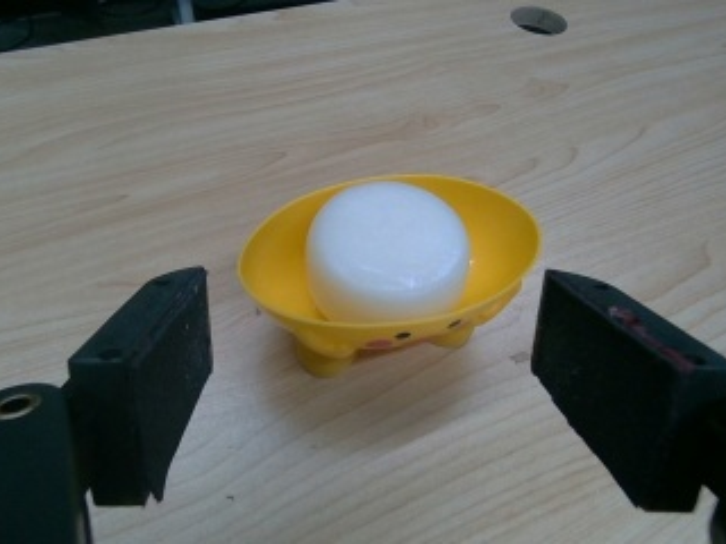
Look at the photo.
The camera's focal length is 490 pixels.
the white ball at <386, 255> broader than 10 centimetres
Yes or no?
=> no
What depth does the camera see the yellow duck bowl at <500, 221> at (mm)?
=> 220 millimetres
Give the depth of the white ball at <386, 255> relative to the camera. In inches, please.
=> 7.3 inches
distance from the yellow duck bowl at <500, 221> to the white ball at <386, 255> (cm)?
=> 6.8 centimetres
